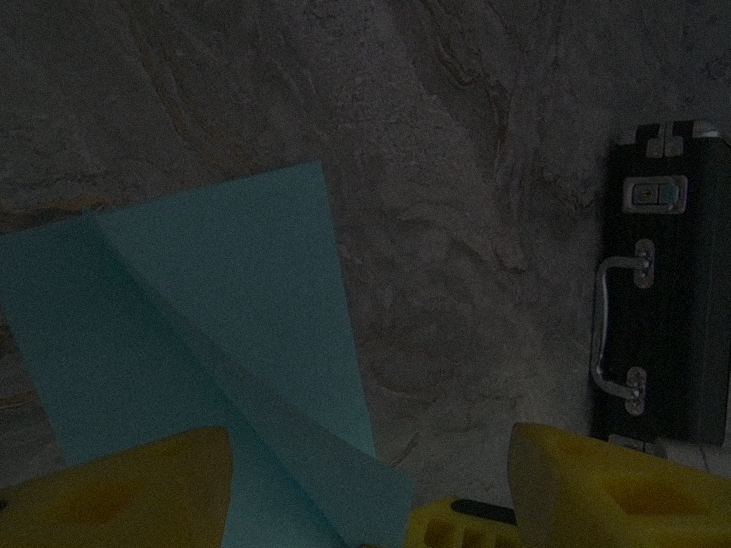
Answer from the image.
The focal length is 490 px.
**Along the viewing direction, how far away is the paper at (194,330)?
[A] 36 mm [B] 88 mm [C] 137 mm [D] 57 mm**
[C] 137 mm

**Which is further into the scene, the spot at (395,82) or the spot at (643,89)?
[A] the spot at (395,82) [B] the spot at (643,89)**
[B] the spot at (643,89)

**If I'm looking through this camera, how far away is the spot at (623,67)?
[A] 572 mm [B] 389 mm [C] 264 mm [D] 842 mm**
[B] 389 mm

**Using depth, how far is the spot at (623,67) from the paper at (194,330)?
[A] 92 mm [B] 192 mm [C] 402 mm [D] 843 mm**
[C] 402 mm

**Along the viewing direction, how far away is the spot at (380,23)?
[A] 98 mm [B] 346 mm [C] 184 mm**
[C] 184 mm

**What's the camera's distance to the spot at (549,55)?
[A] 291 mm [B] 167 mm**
[A] 291 mm

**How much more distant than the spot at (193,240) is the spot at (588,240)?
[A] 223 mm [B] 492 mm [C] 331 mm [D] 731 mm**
[A] 223 mm

